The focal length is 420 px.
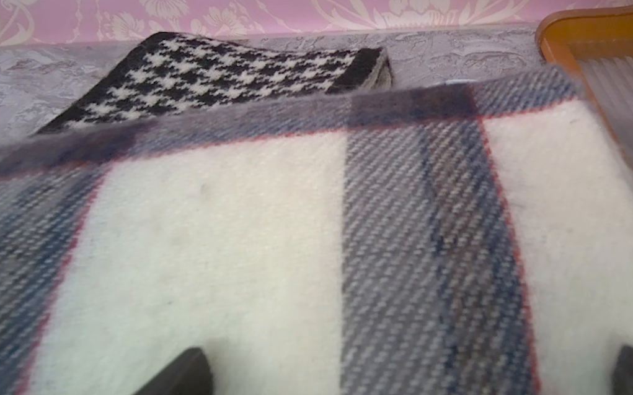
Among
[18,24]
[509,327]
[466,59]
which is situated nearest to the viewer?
[509,327]

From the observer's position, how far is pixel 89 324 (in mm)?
121

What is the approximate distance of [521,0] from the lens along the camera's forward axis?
0.381m

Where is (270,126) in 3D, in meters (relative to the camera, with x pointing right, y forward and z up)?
(-0.014, 0.148, 0.023)

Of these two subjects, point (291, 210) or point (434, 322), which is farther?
point (291, 210)

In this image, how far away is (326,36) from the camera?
44.9 cm

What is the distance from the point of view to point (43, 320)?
0.125 m

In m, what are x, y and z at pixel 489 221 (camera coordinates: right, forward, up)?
(0.046, 0.106, -0.006)

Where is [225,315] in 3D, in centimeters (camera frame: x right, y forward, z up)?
(-2.0, 11.3, -2.6)

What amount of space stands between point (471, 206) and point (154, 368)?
0.084 metres

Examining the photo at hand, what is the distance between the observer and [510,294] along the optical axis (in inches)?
3.71

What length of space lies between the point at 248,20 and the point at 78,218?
0.378 metres

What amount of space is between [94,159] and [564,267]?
0.149 m

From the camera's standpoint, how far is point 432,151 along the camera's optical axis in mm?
125

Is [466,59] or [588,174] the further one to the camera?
[466,59]

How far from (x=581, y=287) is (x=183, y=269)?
0.101 metres

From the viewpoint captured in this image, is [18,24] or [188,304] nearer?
[188,304]

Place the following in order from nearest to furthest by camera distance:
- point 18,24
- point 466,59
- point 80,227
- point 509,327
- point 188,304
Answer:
point 509,327, point 188,304, point 80,227, point 466,59, point 18,24

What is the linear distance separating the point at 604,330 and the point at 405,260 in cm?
4.8

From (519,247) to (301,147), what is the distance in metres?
0.074

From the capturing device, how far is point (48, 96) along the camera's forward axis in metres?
0.460

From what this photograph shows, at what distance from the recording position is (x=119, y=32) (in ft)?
1.701

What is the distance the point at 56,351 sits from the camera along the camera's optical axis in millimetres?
119
